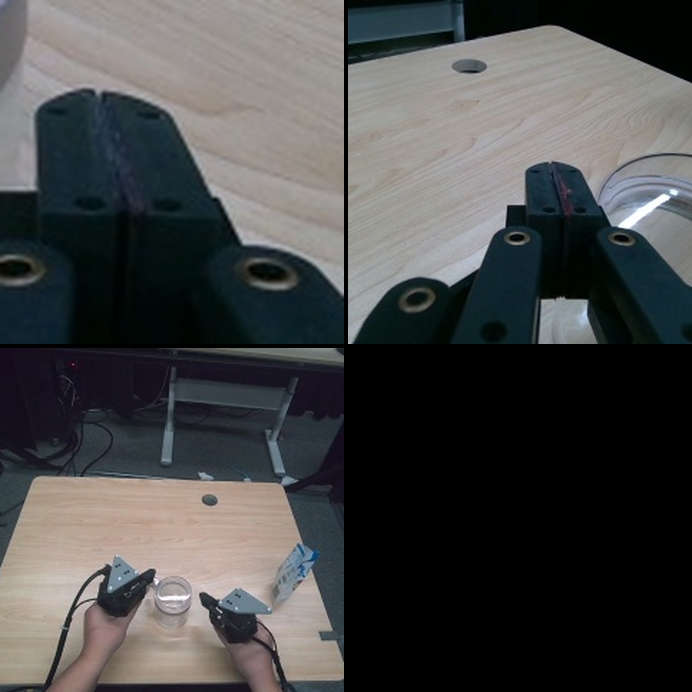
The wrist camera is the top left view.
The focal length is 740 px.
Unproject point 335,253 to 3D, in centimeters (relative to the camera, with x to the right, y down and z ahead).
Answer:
(4.1, 2.1, 20.5)

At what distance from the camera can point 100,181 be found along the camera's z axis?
3.46 inches

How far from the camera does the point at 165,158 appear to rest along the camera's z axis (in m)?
0.10

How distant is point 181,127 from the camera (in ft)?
0.74

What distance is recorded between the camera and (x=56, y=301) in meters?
0.07

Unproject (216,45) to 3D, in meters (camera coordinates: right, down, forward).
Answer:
(0.014, -0.043, 0.255)

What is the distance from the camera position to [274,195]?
21.5cm

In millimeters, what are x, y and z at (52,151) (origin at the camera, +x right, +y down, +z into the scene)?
(-15, -3, 94)

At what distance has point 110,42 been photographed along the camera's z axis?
247 mm

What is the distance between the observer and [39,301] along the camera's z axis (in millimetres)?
69

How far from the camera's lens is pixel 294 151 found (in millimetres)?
228

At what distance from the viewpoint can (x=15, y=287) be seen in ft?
0.23
